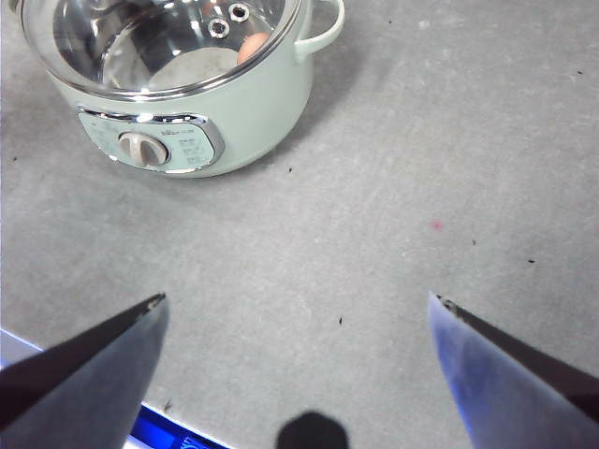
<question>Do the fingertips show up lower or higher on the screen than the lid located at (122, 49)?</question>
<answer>Lower</answer>
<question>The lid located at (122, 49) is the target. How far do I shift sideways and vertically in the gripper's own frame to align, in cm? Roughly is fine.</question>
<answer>Left by 19 cm and up by 8 cm</answer>
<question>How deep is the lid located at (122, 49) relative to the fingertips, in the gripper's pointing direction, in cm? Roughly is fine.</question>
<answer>36 cm</answer>
